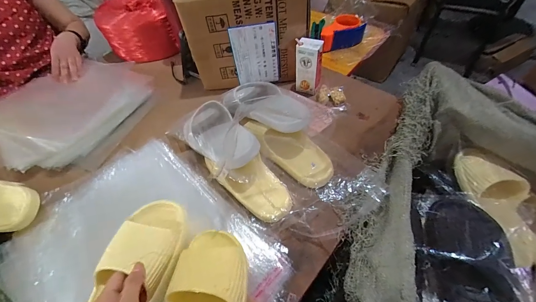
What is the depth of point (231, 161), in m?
0.446
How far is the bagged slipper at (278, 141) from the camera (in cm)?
52.9
